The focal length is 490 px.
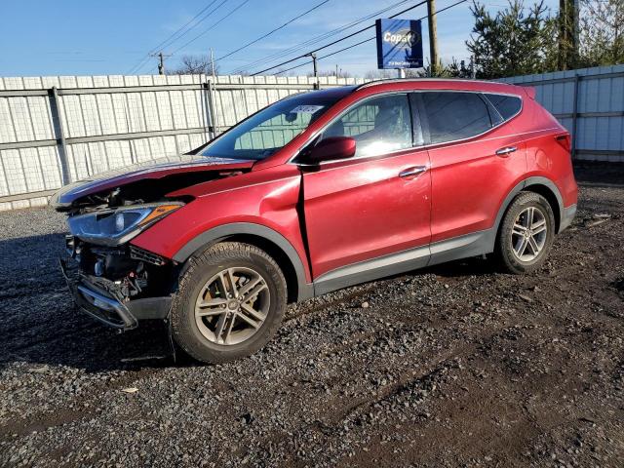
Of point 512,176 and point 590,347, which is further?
point 512,176

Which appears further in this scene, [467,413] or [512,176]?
[512,176]

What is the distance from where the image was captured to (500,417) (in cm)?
267

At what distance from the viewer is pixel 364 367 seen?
326 cm

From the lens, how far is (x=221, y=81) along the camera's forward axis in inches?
556

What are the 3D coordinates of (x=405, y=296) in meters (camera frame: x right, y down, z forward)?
(0.85, 0.57, 4.49)

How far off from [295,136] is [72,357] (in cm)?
234

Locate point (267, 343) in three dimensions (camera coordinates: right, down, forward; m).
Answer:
(-0.33, 0.81, 3.66)

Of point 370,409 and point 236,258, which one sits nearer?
point 370,409

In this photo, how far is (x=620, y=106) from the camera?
12500mm

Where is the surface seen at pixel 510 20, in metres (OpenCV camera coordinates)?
(6.91, -7.42, 17.22)

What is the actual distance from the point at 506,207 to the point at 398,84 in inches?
61.6

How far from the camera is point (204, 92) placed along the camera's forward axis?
13961 millimetres

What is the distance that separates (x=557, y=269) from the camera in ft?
16.5

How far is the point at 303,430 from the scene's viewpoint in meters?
2.64

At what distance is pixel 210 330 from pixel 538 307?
8.77 ft

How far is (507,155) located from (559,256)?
1.60 meters

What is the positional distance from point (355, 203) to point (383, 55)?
1508cm

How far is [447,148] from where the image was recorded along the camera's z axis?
13.9 feet

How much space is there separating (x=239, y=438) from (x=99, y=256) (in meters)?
1.62

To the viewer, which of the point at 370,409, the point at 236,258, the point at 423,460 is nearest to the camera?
the point at 423,460

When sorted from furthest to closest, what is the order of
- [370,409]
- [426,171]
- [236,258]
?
[426,171], [236,258], [370,409]

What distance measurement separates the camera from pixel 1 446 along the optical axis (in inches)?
104
